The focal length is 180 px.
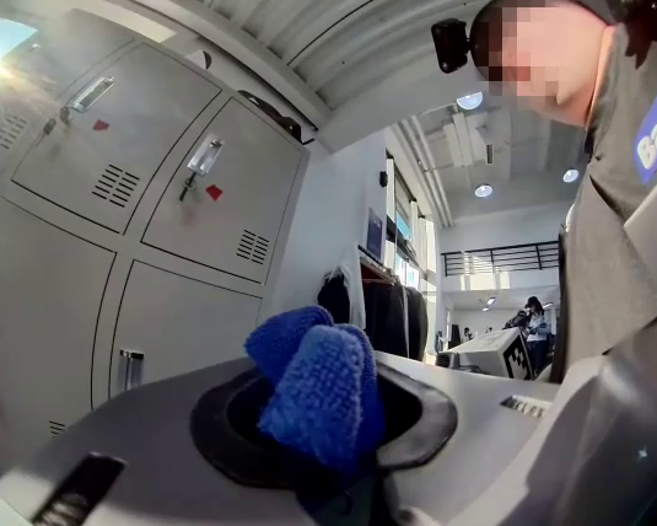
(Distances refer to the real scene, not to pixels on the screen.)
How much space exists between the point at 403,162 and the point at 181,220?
448.1 cm

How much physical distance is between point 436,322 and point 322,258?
4716 mm

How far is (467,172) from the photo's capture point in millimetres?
4139

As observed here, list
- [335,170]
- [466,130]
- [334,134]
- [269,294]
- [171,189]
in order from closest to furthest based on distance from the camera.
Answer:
[171,189]
[269,294]
[334,134]
[335,170]
[466,130]

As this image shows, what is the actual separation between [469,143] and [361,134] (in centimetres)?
411.1

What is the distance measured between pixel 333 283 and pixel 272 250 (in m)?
0.560

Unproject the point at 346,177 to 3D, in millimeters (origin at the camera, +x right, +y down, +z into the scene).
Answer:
(167, -756, 1550)

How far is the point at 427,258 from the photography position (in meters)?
4.981

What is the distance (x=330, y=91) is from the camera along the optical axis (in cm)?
111.3

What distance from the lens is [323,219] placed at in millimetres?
1259

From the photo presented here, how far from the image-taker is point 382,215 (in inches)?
80.47

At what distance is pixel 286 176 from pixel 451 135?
484.6cm

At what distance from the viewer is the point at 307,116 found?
1168 millimetres

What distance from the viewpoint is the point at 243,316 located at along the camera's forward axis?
357mm

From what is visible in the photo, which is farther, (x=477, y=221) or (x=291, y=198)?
(x=477, y=221)

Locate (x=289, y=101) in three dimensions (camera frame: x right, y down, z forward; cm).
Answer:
(-27.0, -116.2, 105.8)

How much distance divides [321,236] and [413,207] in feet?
14.325

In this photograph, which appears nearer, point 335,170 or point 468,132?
point 335,170

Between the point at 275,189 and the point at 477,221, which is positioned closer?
the point at 275,189

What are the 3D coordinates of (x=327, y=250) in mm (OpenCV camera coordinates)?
(-8, -88, 1260)

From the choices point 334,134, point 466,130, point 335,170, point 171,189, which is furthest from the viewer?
point 466,130

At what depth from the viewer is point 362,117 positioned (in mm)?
1093

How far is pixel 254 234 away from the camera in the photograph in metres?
0.394
